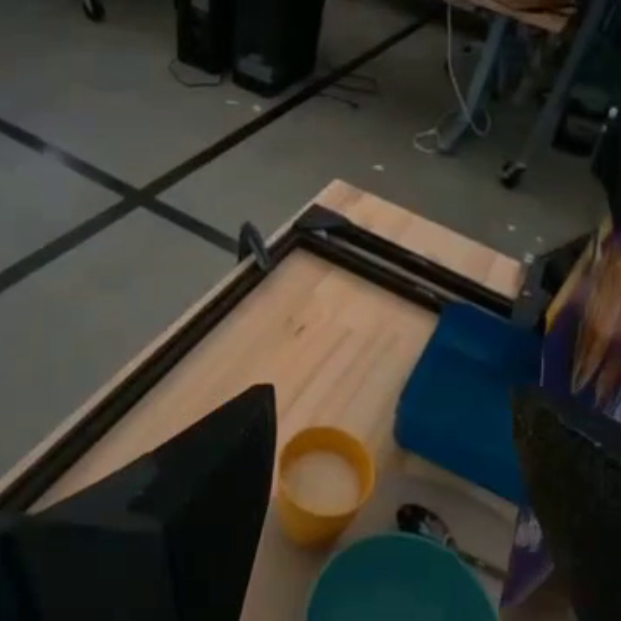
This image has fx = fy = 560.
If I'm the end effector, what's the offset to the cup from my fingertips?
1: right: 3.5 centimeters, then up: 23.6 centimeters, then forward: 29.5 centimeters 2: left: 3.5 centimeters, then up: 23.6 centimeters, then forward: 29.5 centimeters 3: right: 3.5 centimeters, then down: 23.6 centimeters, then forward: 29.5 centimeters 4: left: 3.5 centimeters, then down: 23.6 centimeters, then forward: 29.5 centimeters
4
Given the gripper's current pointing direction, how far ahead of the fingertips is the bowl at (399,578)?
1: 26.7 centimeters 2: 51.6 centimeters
1
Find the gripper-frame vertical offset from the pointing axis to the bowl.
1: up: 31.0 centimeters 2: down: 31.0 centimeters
2
